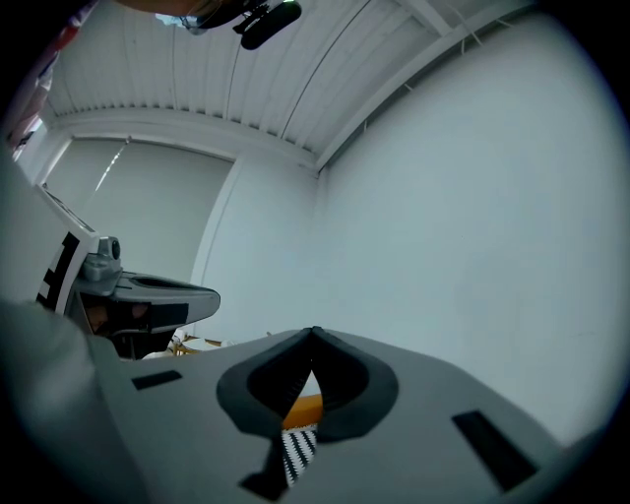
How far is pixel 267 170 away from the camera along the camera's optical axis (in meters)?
1.58

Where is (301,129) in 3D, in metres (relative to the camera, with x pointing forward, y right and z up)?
(1.513, -0.161, 1.502)

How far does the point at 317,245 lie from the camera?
4.956 feet

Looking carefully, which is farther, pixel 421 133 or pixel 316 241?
pixel 316 241

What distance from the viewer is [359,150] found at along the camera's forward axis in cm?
127.8

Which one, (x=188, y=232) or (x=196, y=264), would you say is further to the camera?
(x=188, y=232)

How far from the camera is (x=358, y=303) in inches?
33.81

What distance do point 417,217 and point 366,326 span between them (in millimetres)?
648

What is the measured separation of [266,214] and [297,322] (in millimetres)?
1135

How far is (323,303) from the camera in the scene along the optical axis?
116.6 centimetres

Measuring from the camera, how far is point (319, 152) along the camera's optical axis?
1.77m

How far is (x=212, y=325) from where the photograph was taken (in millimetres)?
1038

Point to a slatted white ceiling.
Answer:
(198, 80)

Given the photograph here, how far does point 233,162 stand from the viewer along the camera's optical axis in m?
1.59

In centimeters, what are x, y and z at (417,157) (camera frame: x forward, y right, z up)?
(70.5, 62.6, 57.8)

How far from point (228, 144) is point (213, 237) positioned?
124.0 centimetres

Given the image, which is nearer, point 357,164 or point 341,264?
point 341,264

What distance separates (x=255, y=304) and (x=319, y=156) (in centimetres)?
191.9
